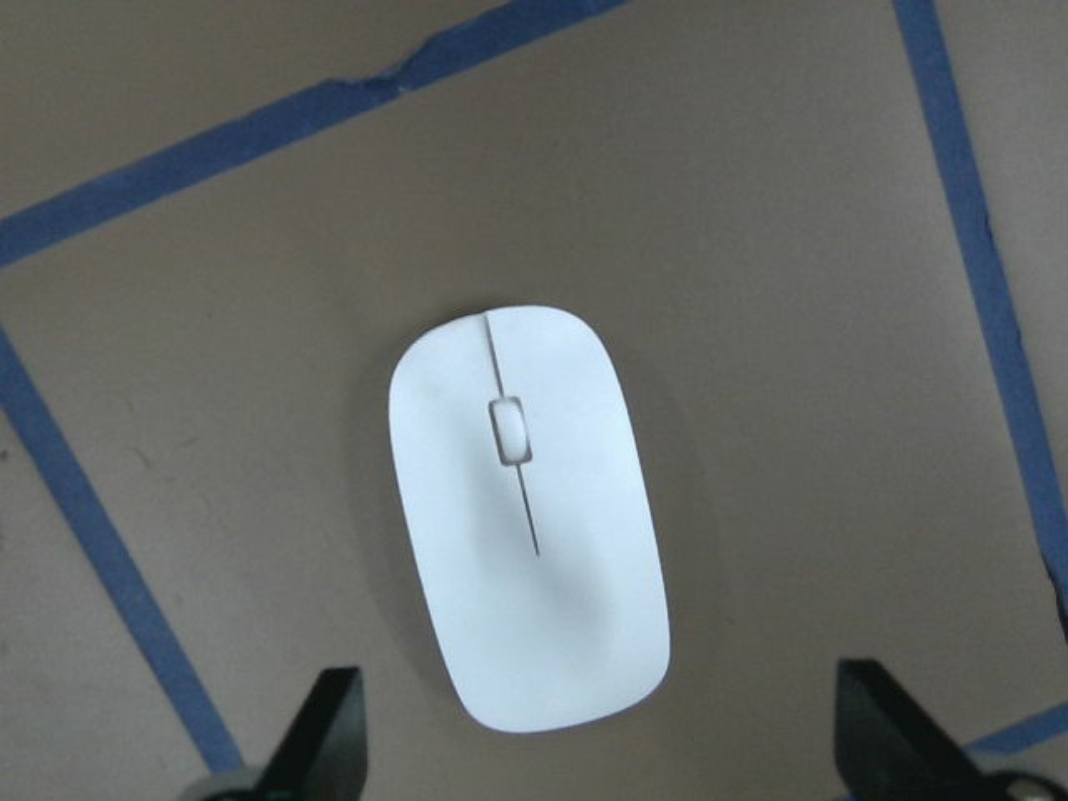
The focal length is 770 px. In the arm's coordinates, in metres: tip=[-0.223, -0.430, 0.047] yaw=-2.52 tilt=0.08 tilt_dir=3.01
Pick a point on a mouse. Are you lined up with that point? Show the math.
Mouse: pixel (521, 483)
Where the gripper would land: (579, 619)
Gap right in the image ~ -0.014 m
Gap up in the image ~ 0.036 m
Image right, in the arm's axes = (cos(yaw), sin(yaw)) = (cos(-2.52), sin(-2.52)) = (-0.813, -0.582)
Image up, in the arm's axes = (-sin(yaw), cos(yaw)) = (0.582, -0.813)
Move = gap right * image right + gap up * image up = -0.014 * (-0.813, -0.582) + 0.036 * (0.582, -0.813) = (0.032, -0.021) m
Target = tip + move = (-0.223, -0.430) + (0.032, -0.021) = (-0.191, -0.451) m
Distance to move = sqrt(0.032**2 + (-0.021)**2) = 0.038 m
Lined up (within 0.02 m)? 0.038 >= 0.02, so no
